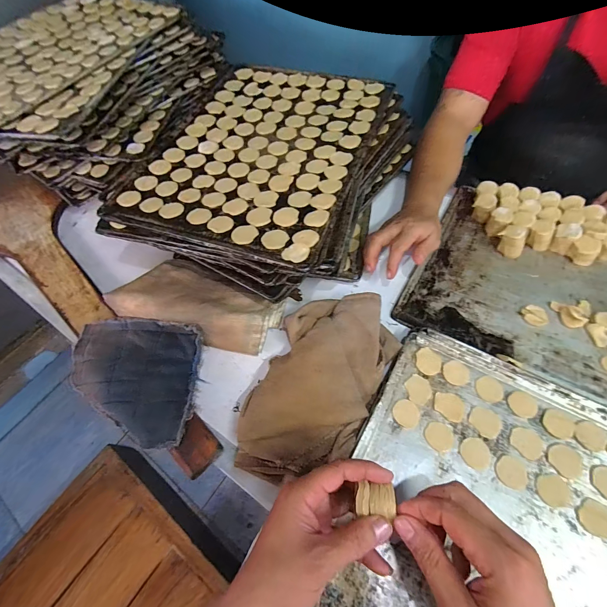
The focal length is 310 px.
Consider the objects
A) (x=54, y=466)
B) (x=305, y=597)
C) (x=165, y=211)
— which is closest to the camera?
(x=305, y=597)

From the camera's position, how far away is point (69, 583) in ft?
2.610

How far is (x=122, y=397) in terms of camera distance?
39.7 centimetres

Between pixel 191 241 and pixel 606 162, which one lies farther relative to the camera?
pixel 606 162

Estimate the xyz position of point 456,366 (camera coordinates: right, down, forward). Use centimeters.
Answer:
(19.5, 8.0, 39.1)

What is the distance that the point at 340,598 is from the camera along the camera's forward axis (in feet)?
0.947

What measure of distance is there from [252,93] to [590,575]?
2.669 feet

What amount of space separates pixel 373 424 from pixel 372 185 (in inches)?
16.10

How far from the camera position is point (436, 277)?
19.27 inches

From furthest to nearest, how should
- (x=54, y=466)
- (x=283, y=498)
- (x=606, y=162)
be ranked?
(x=54, y=466), (x=606, y=162), (x=283, y=498)

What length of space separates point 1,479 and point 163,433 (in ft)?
4.044

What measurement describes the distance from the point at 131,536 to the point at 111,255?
2.531ft

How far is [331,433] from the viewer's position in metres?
0.365

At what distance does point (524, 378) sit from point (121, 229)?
0.565 metres

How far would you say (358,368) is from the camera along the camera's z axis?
0.390 m

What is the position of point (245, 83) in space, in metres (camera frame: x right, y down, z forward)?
(-0.116, -0.438, 0.612)

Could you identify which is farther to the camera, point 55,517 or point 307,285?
point 55,517

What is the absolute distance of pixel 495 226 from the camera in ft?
1.650

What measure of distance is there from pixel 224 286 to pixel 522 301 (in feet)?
1.486

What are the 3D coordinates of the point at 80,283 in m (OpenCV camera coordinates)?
(-0.375, -0.034, 0.517)

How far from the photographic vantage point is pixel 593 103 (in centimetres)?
56.3

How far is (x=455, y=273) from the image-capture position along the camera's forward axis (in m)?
0.492

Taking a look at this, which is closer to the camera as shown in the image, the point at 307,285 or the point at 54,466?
the point at 307,285
